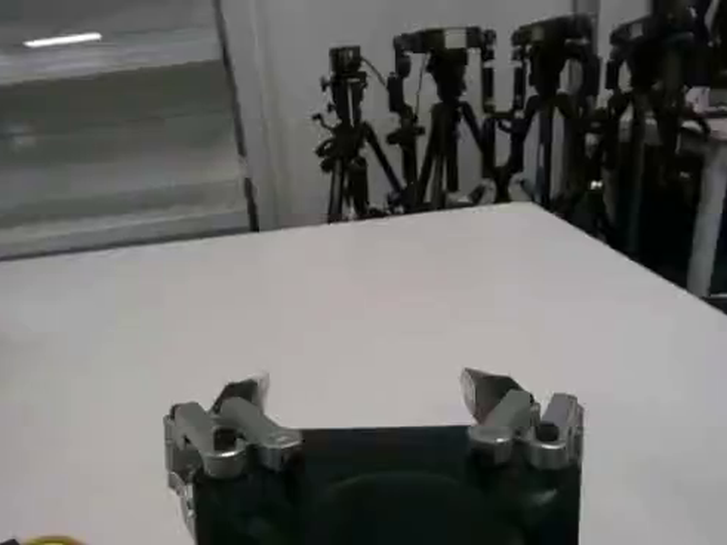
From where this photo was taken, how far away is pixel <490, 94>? 53.6 in
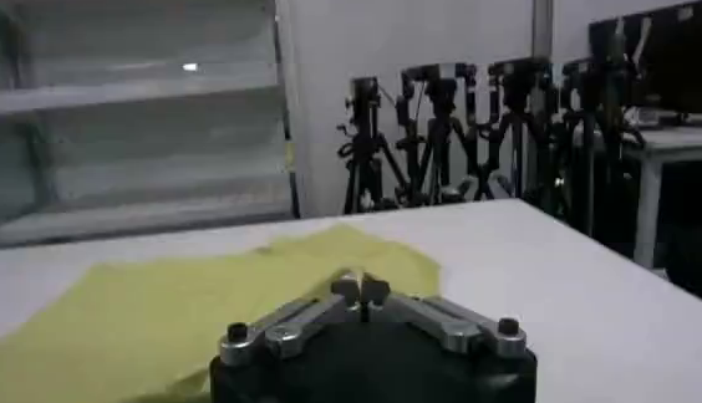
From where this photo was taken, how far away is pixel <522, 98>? 54.8 in
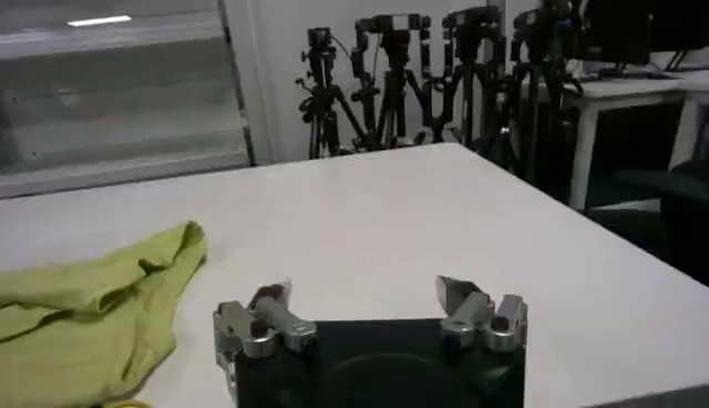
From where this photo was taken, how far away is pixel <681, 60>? 59.3 in
